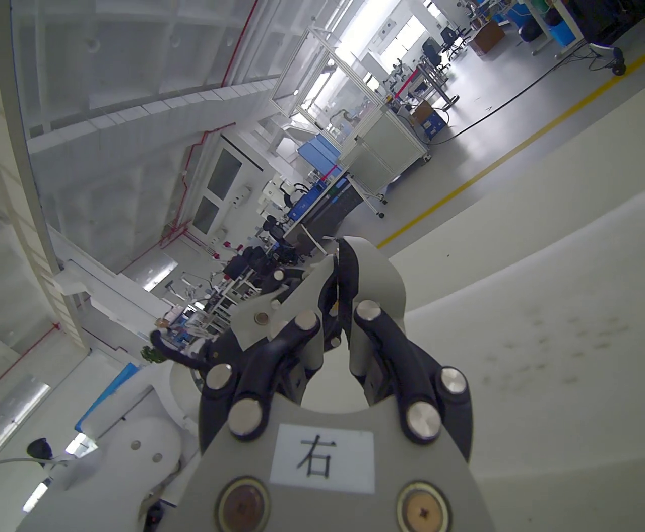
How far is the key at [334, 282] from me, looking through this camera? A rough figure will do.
0.1 meters
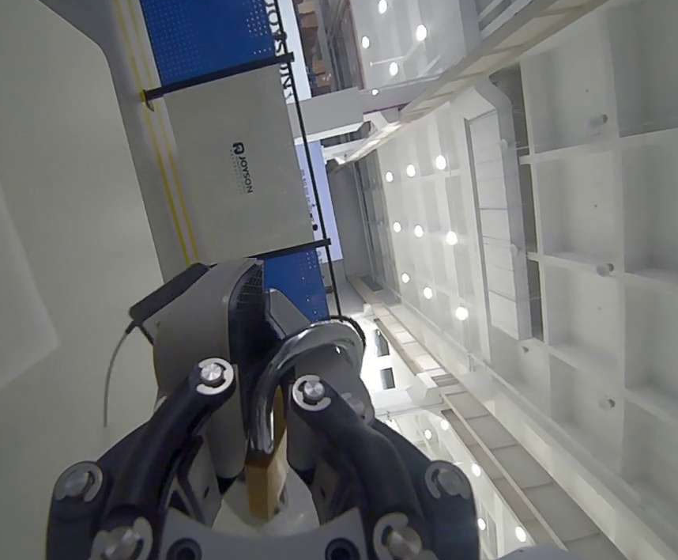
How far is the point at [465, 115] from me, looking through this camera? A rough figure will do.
5.7 meters
